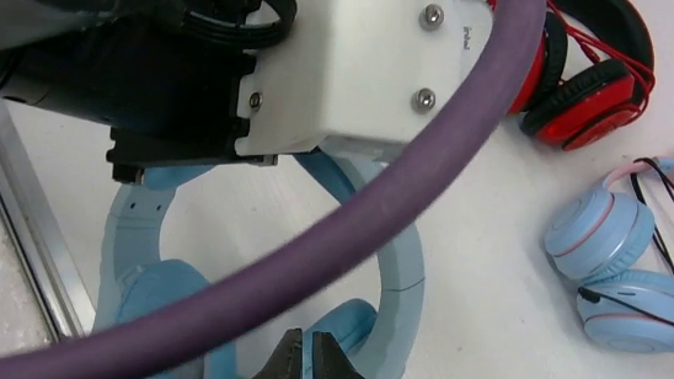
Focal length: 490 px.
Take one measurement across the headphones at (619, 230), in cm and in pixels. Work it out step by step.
Actual span ≈ 16.0 cm
Endpoints: (619, 167), (619, 348)
Apparent span = 348 - 167 = 181 px
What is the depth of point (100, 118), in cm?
14.9
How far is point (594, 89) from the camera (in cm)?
39.1
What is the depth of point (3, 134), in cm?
43.7
